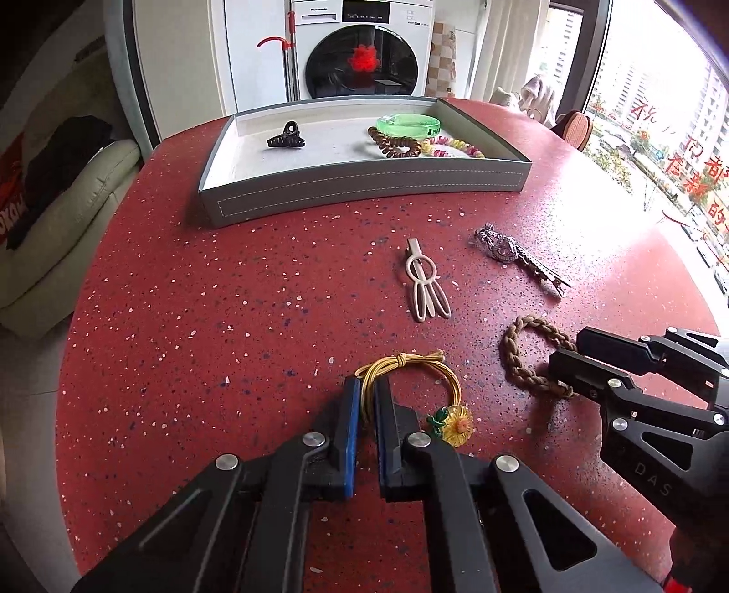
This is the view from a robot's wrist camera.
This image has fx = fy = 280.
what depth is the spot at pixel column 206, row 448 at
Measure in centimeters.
It's about 11.1 centimeters away.

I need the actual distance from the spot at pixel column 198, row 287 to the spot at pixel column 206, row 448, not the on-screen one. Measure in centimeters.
About 10.4 centimeters, straight-line.

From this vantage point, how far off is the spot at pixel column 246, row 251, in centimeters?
It's roughly 18.0 centimeters from the lens.

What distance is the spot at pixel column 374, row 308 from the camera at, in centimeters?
It's roughly 15.8 centimeters from the lens.

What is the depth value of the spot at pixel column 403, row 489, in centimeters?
6.3 centimeters.

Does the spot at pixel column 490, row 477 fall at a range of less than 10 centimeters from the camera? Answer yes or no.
Yes

